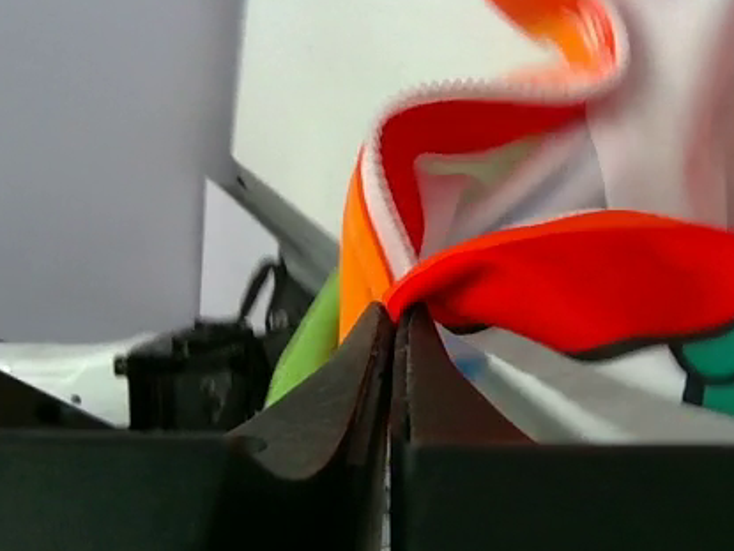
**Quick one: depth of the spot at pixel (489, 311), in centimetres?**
I'd estimate 14.6 centimetres.

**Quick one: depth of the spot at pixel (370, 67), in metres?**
0.486 metres or so.

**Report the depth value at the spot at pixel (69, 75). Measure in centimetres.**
It's 67.0 centimetres away.

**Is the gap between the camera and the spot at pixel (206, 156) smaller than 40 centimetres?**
No

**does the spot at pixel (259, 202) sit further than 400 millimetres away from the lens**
Yes

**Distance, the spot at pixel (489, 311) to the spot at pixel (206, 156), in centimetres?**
About 66.2 centimetres apart.

